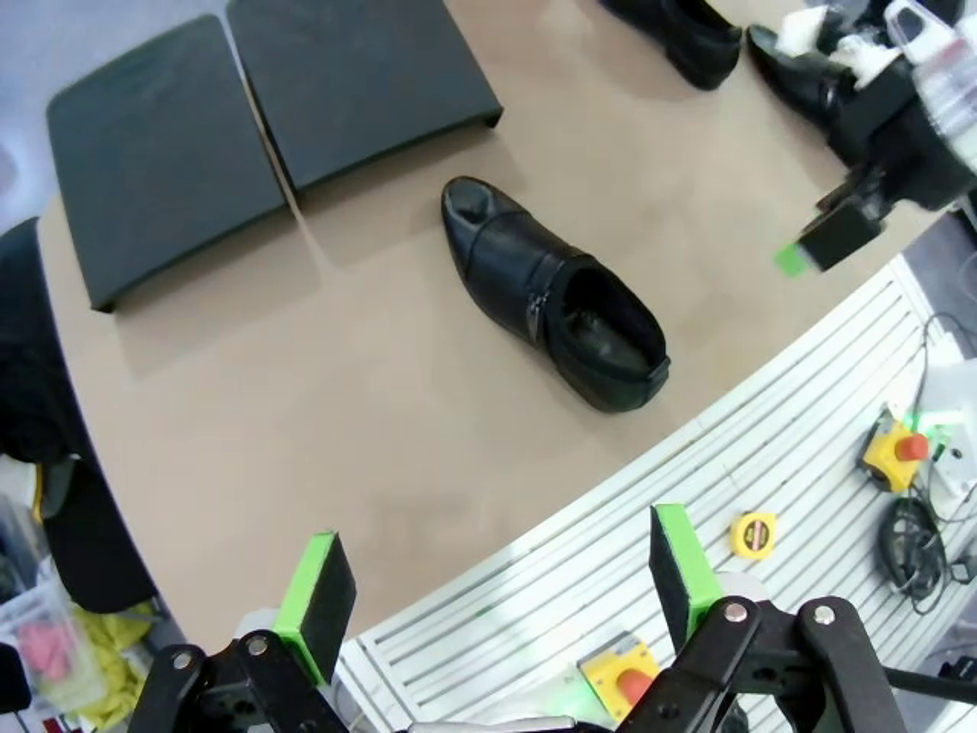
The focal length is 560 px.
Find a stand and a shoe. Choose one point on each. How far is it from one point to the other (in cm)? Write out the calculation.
Stand: at (351, 89), depth ≈ 46.7 cm
Shoe: at (557, 298), depth ≈ 44.4 cm
Gap across the image ≈ 27.9 cm
Depth gap = 46.7 − 44.4 = 2.3 cm
Straight-line distance = √(gap across the image² + depth gap²) = √(27.9² + 2.3²) = 28.0 cm
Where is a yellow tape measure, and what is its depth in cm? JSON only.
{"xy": [753, 536], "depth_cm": 62.5}
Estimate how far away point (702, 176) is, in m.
0.582
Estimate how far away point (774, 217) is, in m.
0.583
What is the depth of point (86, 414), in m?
0.454
